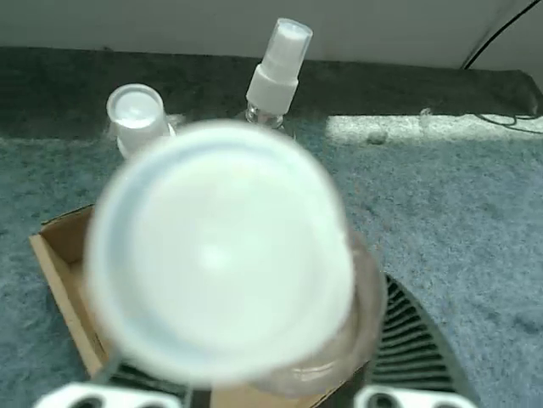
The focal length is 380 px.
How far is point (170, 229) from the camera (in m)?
0.085
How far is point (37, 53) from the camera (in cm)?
35.7
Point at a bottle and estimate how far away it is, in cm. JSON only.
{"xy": [274, 82], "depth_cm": 18.2}
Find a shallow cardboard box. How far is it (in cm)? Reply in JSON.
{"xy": [57, 246], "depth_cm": 22.0}
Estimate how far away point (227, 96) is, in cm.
36.5
